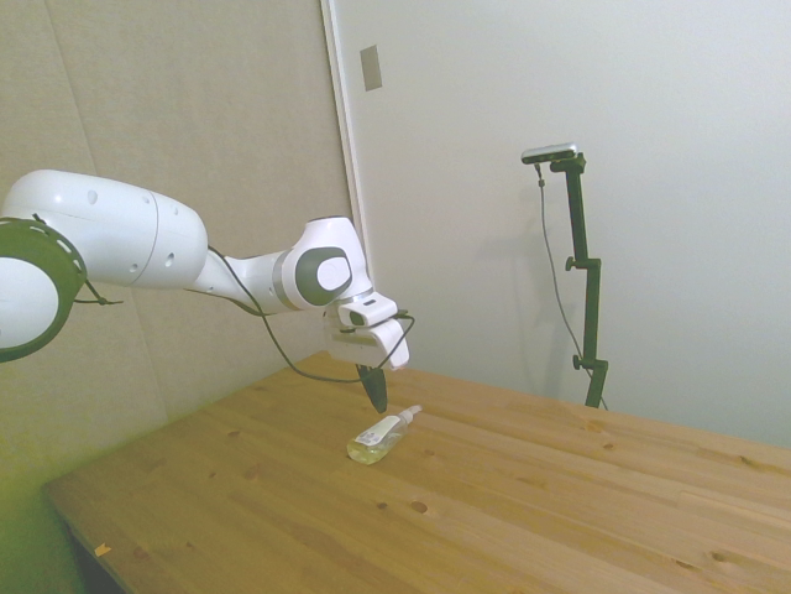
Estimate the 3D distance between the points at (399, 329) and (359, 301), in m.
0.08
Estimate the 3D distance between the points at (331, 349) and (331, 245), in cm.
23.4
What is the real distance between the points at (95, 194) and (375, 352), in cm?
44.9
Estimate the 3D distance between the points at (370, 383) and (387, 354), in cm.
11.4
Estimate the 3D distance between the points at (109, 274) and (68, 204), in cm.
7.8
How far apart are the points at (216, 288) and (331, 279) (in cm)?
16.4
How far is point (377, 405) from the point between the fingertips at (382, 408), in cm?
2.0
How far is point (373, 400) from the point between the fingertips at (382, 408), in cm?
2.5
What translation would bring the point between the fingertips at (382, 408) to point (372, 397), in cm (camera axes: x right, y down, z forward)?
-1.7, -2.2, -1.0
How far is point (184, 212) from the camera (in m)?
0.54
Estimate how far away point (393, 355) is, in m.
0.76
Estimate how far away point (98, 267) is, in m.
0.48
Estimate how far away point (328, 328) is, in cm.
88.5
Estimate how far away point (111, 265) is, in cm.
48.8
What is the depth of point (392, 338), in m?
0.76
